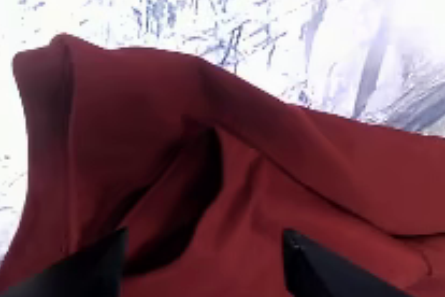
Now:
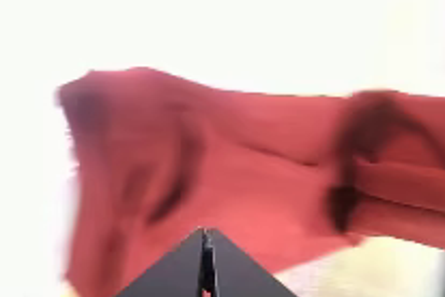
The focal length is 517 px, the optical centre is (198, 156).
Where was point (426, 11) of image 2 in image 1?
out of view
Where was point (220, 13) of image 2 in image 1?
out of view
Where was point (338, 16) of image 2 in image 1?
out of view
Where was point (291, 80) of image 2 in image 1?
out of view
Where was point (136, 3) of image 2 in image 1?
out of view
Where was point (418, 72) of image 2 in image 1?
out of view
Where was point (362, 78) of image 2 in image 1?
out of view
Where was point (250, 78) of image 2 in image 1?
out of view
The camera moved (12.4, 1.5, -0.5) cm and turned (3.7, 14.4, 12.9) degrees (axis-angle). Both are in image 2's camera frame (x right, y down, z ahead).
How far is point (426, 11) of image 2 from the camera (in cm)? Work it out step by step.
Match in image 1: out of view, so can't triangulate
Estimated depth: about 62.0 cm
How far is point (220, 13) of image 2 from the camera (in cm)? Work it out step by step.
Match in image 1: out of view, so can't triangulate
Estimated depth: about 43.1 cm
